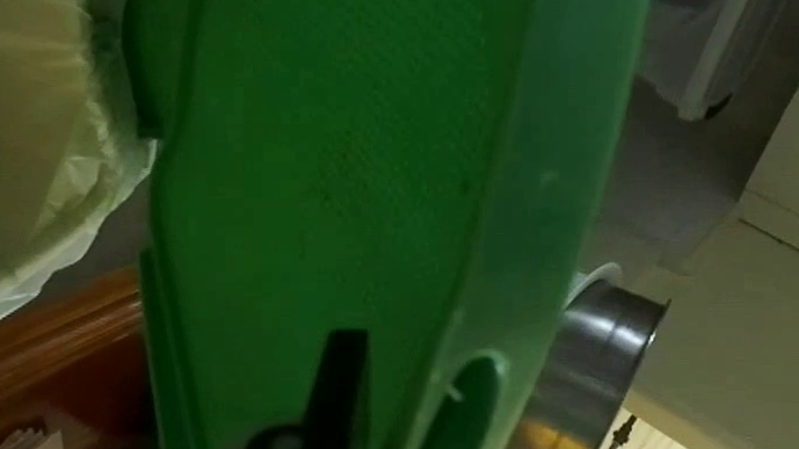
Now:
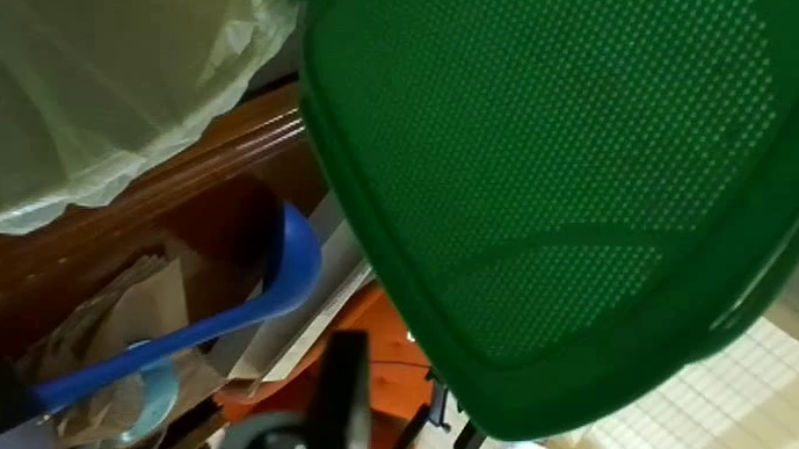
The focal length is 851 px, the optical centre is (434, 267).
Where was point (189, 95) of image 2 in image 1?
[23, 242]
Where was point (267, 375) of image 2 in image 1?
out of view
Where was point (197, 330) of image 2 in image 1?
out of view
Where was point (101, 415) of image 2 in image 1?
out of view
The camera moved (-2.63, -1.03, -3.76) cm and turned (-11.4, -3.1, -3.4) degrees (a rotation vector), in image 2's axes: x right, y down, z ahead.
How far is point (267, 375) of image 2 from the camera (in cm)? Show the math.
Same point in image 1: out of view, so can't triangulate
Depth by eye ~ 65.2 cm
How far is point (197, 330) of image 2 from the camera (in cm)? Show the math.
Same point in image 1: out of view, so can't triangulate
Depth by eye ~ 51.6 cm
